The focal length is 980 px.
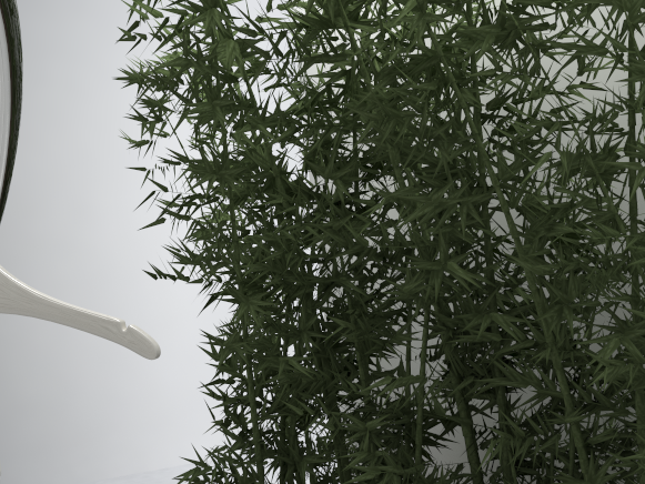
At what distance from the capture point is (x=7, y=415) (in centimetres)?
801

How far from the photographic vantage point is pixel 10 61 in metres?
1.60

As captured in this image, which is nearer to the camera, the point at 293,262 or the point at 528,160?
the point at 528,160

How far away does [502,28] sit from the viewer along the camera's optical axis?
262 cm

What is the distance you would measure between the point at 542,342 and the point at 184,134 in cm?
650

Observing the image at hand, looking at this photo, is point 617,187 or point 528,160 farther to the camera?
point 617,187

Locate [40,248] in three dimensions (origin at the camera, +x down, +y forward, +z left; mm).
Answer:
(55, 8258, 2350)

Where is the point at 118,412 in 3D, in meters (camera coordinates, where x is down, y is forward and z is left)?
(1.46, 8.39, 1.75)

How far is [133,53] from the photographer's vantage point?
876 centimetres

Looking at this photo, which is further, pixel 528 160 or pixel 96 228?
pixel 96 228

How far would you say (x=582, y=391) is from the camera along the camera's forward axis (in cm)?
273

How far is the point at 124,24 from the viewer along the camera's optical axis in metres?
8.75

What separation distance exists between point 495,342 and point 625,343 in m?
0.59

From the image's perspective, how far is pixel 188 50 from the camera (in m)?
3.14

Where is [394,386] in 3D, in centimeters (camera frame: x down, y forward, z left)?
(44, 300, -22)

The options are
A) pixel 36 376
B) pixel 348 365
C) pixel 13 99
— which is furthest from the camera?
pixel 36 376

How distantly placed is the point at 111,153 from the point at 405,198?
20.3ft

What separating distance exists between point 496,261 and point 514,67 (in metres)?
0.98

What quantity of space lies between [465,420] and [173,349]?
5.76m

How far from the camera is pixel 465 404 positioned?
3.20 metres

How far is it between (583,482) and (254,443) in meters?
1.43

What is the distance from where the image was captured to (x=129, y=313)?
8519 millimetres

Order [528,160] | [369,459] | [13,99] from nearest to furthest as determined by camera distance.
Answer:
1. [13,99]
2. [528,160]
3. [369,459]
